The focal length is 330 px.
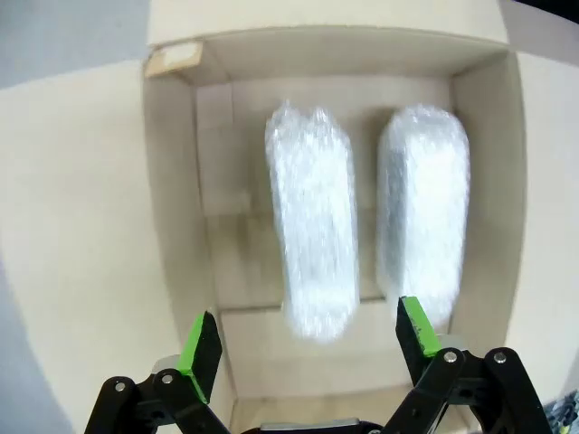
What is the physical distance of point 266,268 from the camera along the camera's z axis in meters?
0.308

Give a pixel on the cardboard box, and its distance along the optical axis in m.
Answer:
[173,227], 0.223 m

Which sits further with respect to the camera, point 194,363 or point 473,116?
point 473,116

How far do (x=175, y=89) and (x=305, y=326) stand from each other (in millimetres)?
206

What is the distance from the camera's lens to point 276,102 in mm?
276

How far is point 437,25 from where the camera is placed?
0.164 metres

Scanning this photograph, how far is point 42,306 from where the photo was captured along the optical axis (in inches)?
7.11

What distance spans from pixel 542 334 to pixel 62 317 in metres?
0.386

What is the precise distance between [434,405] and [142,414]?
0.088 metres

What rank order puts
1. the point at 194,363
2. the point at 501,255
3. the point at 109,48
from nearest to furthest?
the point at 194,363, the point at 501,255, the point at 109,48

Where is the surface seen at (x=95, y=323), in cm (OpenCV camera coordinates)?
(-13.5, 7.3, 19.4)

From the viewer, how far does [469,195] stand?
26.9 cm

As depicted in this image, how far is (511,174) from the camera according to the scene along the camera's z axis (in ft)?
0.664

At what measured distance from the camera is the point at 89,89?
0.539 ft

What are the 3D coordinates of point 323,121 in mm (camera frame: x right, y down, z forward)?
(23, -65, 208)

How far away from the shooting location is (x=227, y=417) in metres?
0.299

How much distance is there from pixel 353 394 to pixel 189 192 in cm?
28.4

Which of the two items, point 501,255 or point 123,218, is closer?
point 123,218
